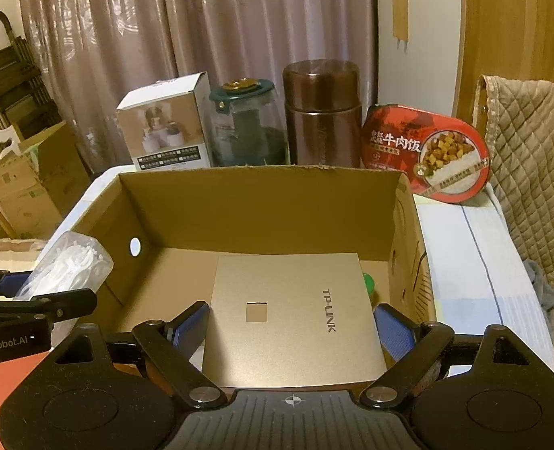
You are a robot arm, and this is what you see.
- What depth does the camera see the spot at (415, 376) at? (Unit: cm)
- ~5.9 centimetres
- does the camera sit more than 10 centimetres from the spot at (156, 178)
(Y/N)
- Y
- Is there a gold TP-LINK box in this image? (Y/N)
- Y
